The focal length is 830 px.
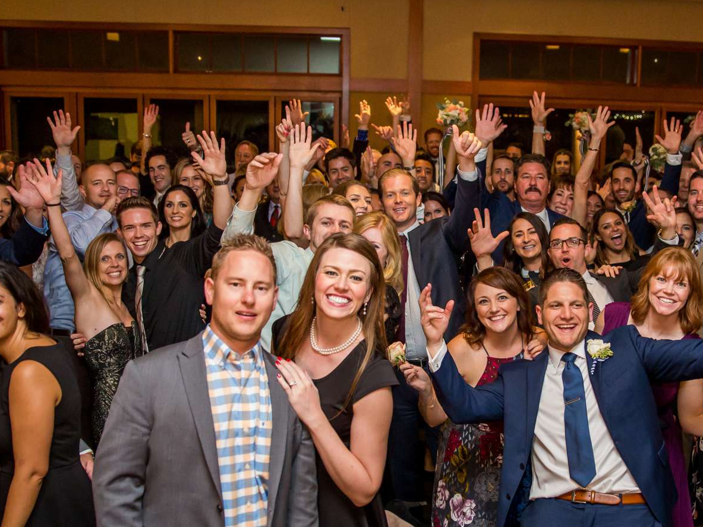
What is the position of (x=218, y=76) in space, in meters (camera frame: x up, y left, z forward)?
(2.24, 1.55, 10.24)

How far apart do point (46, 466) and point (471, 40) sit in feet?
28.0

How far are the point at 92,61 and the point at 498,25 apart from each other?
15.8ft

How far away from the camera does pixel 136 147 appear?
9.55 m

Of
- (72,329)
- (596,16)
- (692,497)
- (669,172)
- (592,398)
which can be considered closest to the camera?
(592,398)

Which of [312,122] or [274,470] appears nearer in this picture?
[274,470]

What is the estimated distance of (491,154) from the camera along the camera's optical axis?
26.6 ft

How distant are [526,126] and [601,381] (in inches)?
318

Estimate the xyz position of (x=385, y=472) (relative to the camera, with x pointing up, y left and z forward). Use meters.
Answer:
(-0.81, -0.14, 3.20)

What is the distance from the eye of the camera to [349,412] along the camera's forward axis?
233cm

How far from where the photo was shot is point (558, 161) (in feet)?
23.2

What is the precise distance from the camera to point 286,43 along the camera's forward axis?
33.5 ft

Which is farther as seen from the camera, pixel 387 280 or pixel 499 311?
pixel 387 280

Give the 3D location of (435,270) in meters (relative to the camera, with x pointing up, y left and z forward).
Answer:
(-0.03, -0.41, 3.95)

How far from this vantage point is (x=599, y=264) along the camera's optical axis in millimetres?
4824

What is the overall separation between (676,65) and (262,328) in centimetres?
936

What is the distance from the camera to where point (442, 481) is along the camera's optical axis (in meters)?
3.10

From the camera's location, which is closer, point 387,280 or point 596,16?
point 387,280

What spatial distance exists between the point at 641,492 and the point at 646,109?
8.38m

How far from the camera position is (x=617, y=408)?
2571 mm

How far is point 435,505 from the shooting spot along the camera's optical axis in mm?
3128

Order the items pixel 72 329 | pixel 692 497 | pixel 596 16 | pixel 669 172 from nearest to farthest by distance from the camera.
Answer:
pixel 692 497 → pixel 72 329 → pixel 669 172 → pixel 596 16

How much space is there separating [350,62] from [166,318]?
6.90 m
